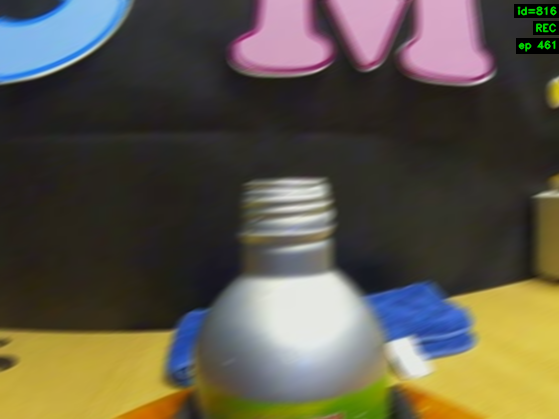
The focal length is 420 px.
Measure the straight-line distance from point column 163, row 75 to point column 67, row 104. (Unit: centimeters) It comes to 3.0 cm.
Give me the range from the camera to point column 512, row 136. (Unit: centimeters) That's 13.9 cm.
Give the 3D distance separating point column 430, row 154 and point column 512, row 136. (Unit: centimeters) approx 4.0 cm
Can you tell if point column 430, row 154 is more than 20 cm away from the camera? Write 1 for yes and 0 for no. 0
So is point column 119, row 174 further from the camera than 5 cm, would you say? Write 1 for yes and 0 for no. 1
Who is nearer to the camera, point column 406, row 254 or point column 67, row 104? Point column 67, row 104 is nearer the lens.
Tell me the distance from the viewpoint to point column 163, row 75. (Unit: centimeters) It's 10.9 cm away.
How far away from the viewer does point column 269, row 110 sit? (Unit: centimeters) Around 11.8 cm.
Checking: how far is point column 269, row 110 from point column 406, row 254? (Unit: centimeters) roughly 7.4 cm
